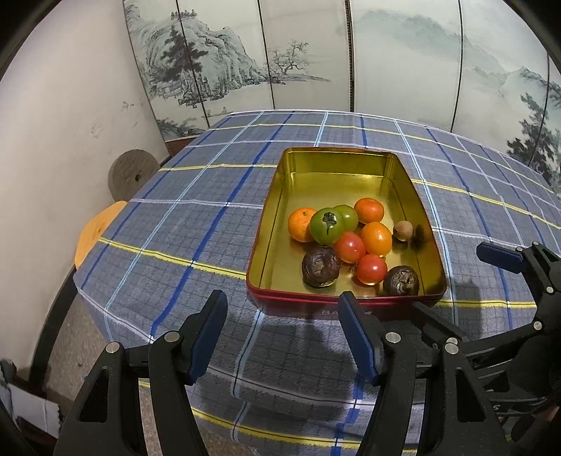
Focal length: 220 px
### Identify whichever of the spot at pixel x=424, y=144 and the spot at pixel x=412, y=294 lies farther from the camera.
The spot at pixel x=424, y=144.

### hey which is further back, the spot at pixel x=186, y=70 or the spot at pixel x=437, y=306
The spot at pixel x=186, y=70.

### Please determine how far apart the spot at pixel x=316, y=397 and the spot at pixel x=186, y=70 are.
1597 millimetres.

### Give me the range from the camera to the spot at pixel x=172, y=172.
423 millimetres.

